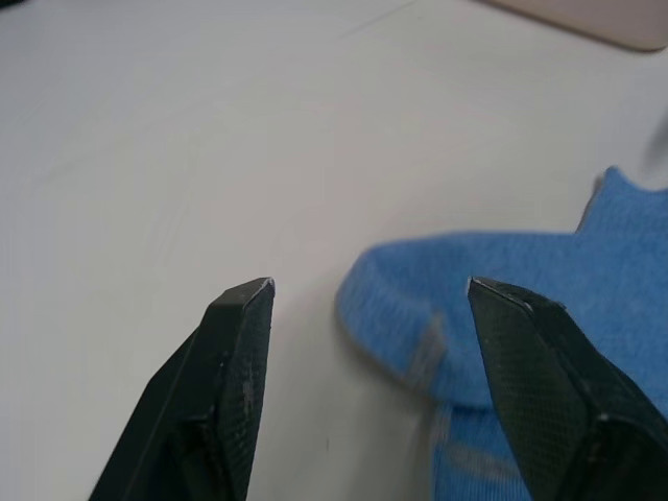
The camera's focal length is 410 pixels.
Input: distance from camera to the spot at pixel (x=197, y=235)?
Output: ~187 millimetres.
Input: Nearer to camera: the spot at pixel (x=372, y=27), or the spot at pixel (x=426, y=361)?
Output: The spot at pixel (x=426, y=361).
Input: Let me check the distance from the spot at pixel (x=422, y=257) to the spot at pixel (x=364, y=287).
Output: ~27 millimetres.
Input: What depth does the camera see the spot at pixel (x=193, y=336) at?
Output: ~69 millimetres.
Input: Find the distance between the spot at pixel (x=193, y=336) and the spot at pixel (x=426, y=361).
Output: ~81 millimetres.
Input: Find the distance between the spot at pixel (x=344, y=458) and the camera.
Output: ~120 millimetres.
Input: How much distance separates the camera from the spot at pixel (x=364, y=287)?
Output: ~144 millimetres.
Input: how far between the spot at pixel (x=344, y=458) and the spot at pixel (x=197, y=235)
Output: ~115 millimetres.
